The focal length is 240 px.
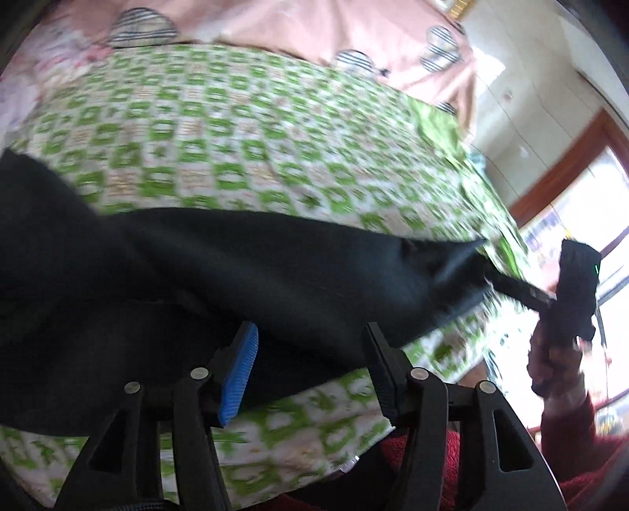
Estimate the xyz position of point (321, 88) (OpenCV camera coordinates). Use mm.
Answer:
(28, -397, 441)

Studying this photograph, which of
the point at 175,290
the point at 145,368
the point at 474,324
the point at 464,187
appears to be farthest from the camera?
the point at 464,187

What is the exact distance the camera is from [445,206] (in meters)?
0.410

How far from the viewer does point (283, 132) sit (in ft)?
1.067

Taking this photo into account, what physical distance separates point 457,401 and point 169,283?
0.583 feet

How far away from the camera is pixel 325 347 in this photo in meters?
0.182

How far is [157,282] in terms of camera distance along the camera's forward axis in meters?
0.148

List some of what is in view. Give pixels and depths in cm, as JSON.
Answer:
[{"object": "green-and-white checked bedsheet", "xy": [220, 134], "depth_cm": 27.0}, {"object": "pants", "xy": [244, 275], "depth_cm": 17.1}]

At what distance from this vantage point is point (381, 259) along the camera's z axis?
9.79 inches

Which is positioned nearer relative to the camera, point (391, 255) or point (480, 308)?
point (391, 255)

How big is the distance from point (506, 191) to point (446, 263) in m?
1.964

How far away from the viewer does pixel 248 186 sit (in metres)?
0.250

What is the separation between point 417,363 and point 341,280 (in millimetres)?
133

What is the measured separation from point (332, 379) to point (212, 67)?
1.695 ft

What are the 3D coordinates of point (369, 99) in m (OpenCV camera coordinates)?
(0.160, -0.435, 0.516)

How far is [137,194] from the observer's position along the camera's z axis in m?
0.184

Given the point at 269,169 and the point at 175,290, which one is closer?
the point at 175,290

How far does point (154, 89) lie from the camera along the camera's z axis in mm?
244
